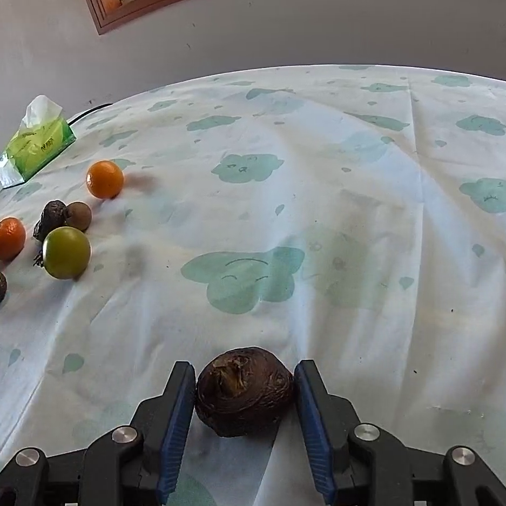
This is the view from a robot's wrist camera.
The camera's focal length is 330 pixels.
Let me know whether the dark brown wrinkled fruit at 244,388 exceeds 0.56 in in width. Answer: Yes.
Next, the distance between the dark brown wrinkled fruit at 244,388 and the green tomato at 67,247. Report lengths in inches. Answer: About 6.2 in.
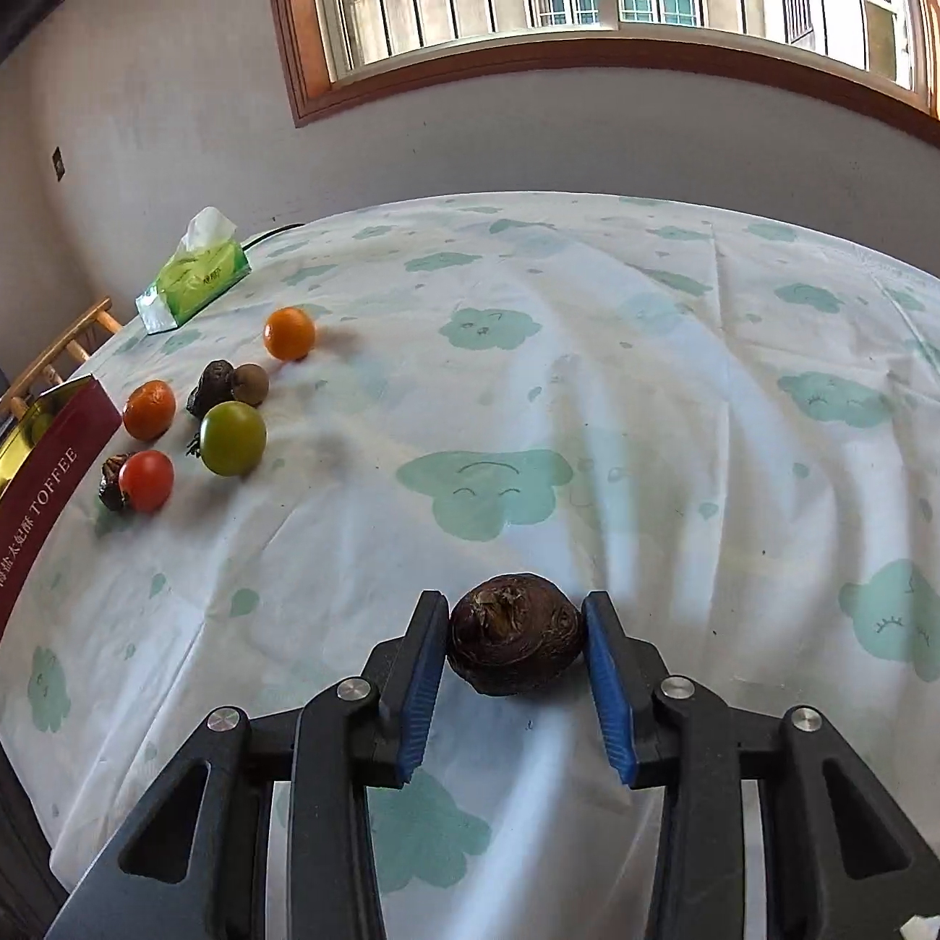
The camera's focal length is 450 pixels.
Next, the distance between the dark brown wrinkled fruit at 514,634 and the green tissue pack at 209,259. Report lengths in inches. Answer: About 22.0 in.
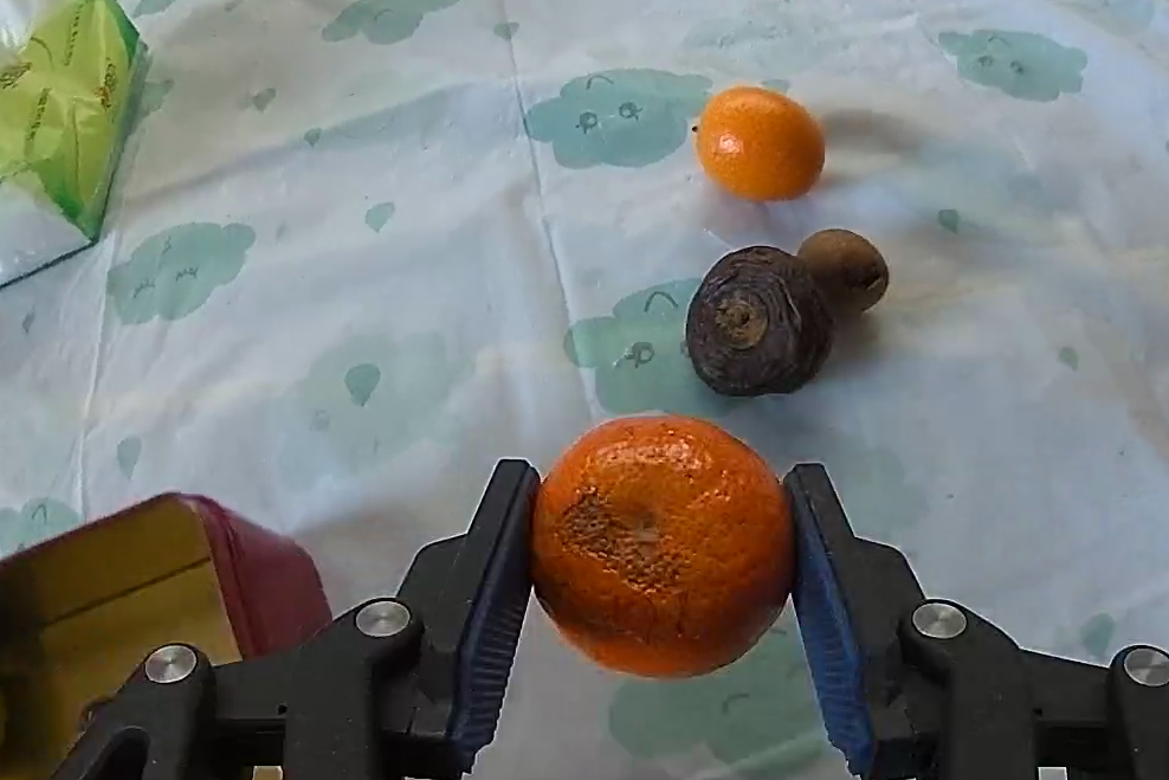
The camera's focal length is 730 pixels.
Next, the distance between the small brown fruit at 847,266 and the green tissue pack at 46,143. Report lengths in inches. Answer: About 11.9 in.
